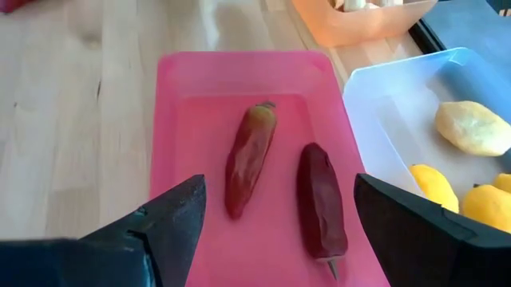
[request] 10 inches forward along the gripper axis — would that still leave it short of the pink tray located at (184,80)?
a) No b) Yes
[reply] a
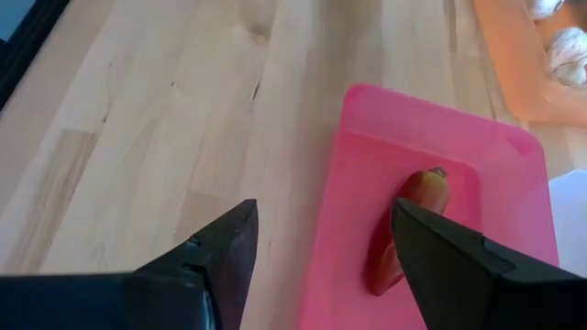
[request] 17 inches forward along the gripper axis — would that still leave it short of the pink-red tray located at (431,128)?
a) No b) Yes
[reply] a
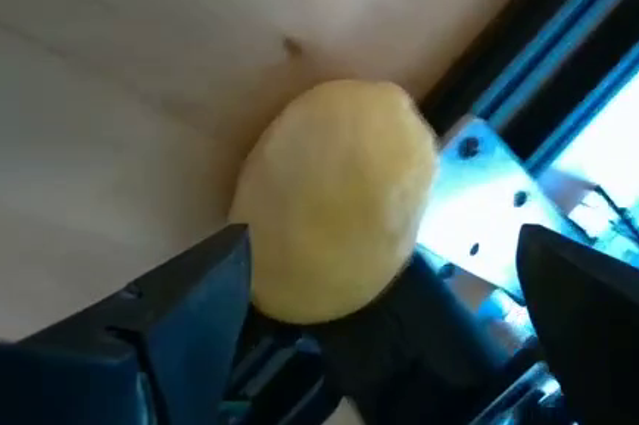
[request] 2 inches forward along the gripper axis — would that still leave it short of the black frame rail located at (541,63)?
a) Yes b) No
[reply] a
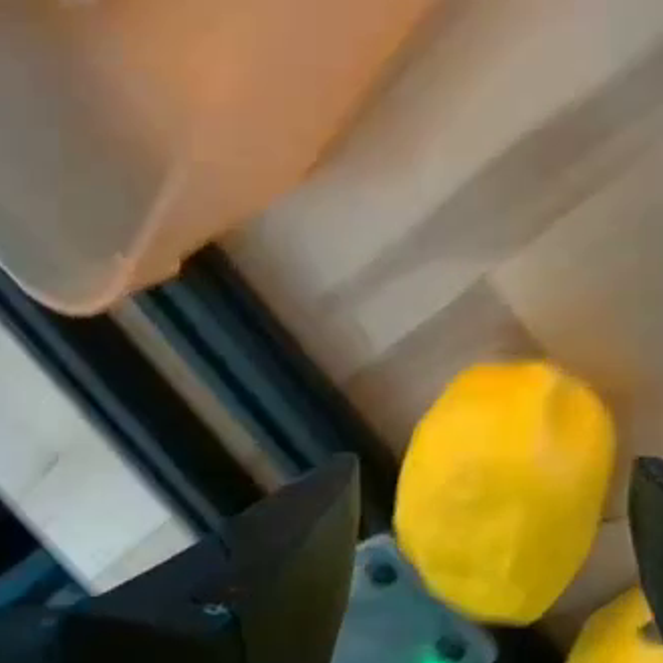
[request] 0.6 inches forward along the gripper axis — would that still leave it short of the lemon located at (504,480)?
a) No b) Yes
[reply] b
